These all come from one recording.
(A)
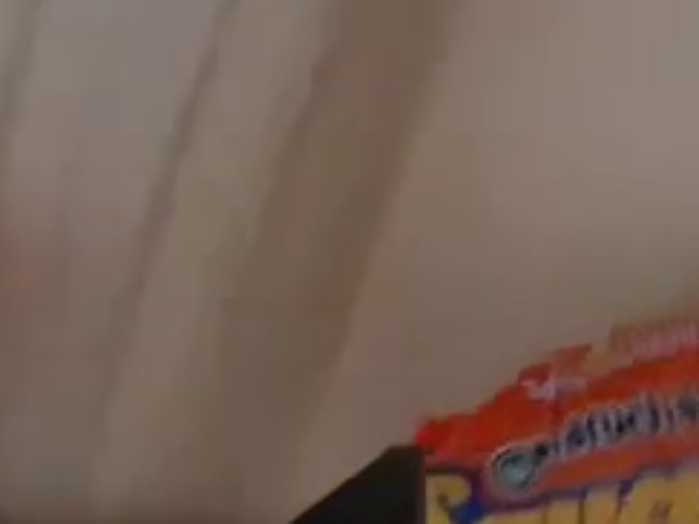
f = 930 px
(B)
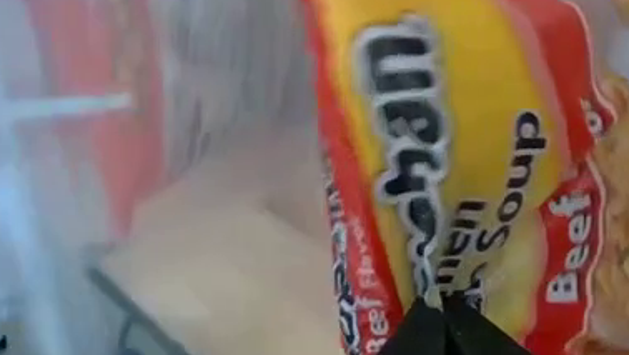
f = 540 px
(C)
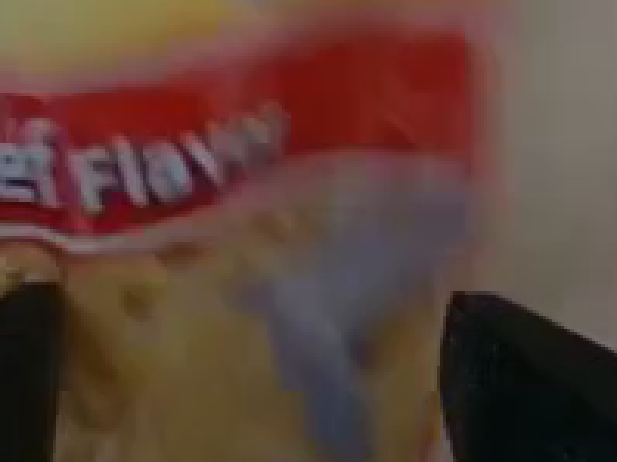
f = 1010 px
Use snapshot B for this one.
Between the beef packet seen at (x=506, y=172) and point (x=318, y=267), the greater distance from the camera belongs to point (x=318, y=267).
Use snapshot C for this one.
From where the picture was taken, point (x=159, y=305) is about 5.0 in away.
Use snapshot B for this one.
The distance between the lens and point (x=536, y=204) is 4.4 in.
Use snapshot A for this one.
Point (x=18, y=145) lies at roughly 8.8 in from the camera.
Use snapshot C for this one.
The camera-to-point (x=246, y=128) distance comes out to 4.9 in.
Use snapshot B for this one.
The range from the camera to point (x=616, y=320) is 5.4 in.
